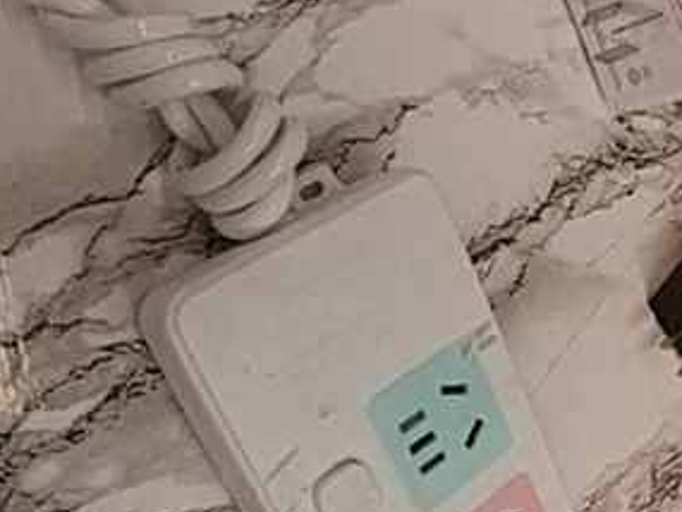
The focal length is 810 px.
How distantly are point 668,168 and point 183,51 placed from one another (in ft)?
0.65

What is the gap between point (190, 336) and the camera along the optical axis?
169 millimetres

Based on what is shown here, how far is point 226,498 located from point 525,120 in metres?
0.15

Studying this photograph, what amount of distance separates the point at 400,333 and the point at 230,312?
0.141 feet

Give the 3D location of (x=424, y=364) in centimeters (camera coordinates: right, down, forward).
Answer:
(2.0, 2.7, 19.5)

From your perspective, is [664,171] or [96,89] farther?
[664,171]

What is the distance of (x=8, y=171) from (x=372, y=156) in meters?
0.10

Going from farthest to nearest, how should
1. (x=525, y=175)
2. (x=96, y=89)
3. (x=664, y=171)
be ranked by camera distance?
(x=664, y=171), (x=525, y=175), (x=96, y=89)

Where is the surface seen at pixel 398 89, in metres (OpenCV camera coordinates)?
(0.017, -0.049, 0.233)

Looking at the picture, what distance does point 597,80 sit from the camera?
10.72 inches

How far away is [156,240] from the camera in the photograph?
197 mm

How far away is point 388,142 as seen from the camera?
23.0cm

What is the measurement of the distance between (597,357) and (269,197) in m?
0.14

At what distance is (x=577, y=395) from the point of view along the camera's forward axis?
0.26 metres

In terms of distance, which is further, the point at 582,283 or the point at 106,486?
the point at 582,283

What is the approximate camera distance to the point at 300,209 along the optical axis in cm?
20.5

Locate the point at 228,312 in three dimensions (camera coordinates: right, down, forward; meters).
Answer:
(-0.024, 0.012, 0.173)

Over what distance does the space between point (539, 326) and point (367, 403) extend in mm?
88

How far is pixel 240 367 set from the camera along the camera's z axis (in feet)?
0.57

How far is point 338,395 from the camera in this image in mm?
184

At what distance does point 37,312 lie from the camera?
0.600 feet

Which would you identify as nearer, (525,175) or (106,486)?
(106,486)

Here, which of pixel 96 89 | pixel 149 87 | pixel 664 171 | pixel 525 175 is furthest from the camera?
pixel 664 171
